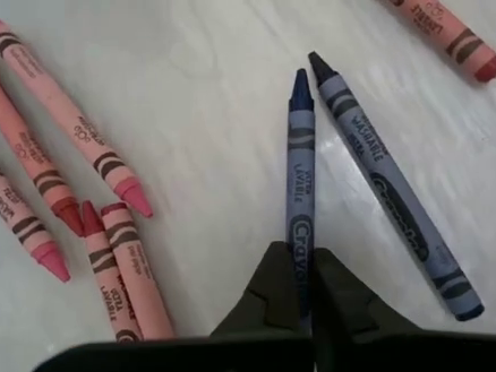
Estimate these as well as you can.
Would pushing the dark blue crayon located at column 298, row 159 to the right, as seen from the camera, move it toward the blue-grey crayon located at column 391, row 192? yes
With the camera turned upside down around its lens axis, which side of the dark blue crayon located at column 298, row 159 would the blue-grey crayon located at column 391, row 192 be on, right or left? left
